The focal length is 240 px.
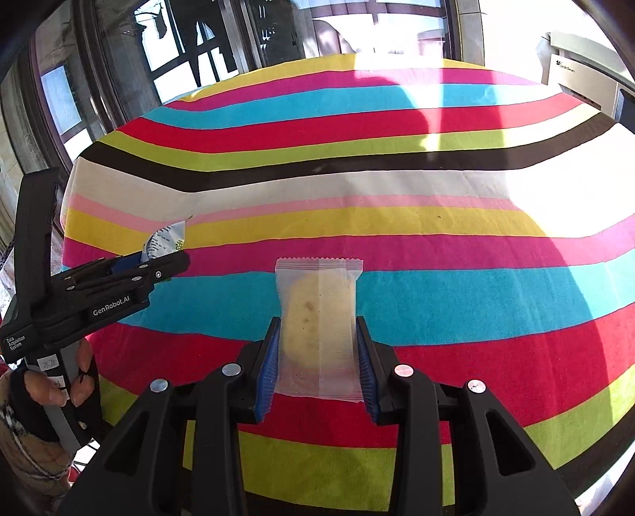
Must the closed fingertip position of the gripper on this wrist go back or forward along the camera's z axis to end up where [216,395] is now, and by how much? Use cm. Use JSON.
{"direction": "back", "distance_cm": 6.5}

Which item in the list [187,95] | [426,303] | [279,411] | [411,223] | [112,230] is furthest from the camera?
[187,95]

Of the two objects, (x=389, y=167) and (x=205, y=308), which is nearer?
(x=205, y=308)

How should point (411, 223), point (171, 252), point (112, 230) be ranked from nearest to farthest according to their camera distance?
point (171, 252)
point (411, 223)
point (112, 230)

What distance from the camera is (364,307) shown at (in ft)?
0.576

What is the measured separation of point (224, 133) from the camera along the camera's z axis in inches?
15.59

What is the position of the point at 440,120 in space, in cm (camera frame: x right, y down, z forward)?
(20.4, -23.9, 32.0)

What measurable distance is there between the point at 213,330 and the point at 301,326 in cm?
9.6

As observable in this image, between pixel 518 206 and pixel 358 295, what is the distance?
23.5 centimetres

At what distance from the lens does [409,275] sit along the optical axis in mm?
186

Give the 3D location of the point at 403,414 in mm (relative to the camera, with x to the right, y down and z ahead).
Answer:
(27, 47, 63)

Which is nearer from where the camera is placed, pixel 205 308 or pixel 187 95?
pixel 205 308

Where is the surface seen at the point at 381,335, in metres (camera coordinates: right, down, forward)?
(0.043, 0.049, 0.158)

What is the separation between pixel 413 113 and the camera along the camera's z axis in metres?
0.340

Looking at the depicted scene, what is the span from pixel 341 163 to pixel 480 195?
0.198 m

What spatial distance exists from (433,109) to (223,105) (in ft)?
1.336

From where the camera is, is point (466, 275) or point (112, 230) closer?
point (466, 275)

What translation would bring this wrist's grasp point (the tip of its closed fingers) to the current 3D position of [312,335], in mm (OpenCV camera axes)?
(-5, 1, -4)

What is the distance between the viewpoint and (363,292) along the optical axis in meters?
0.185

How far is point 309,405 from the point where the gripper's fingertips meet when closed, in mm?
52

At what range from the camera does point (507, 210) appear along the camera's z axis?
0.217m

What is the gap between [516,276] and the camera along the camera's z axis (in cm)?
16.1

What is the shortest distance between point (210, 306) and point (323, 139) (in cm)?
31.8

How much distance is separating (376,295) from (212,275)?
0.509 feet

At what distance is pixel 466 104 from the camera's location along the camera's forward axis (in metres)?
0.307

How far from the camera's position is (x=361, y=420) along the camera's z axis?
122 millimetres

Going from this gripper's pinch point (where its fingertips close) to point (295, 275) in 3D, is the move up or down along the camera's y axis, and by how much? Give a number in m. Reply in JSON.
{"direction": "up", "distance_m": 0.029}
